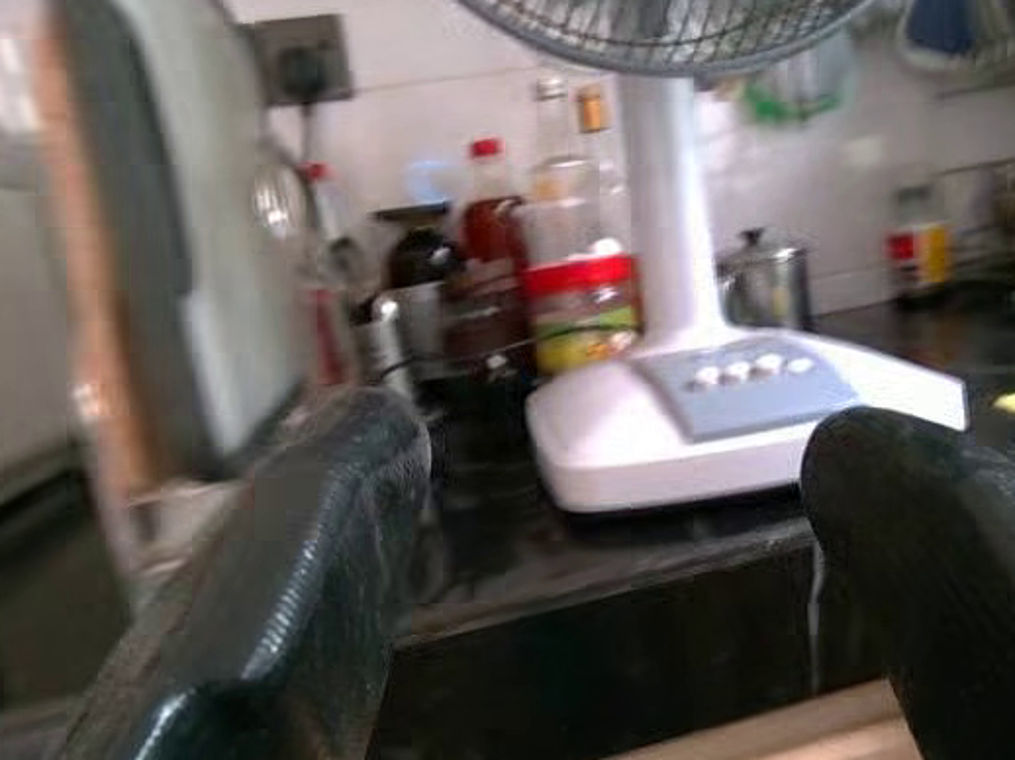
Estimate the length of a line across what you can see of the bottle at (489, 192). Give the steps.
True size ≈ 12.1 cm
Edge pixels: (486, 140), (494, 261)
Apparent size = sqrt((494 - 486)^2 + (261 - 140)^2) = 121 px
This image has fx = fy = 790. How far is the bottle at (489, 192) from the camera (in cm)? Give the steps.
Distance from the camera = focal length * true size / apparent size = 790 * 12.1 / 121 = 79.0 cm
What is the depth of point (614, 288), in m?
0.67
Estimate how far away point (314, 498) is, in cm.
6.8
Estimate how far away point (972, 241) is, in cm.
90.3
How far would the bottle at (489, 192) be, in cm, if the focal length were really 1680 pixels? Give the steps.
Distance from the camera = focal length * true size / apparent size = 1680 * 12.1 / 121 = 168.0 cm
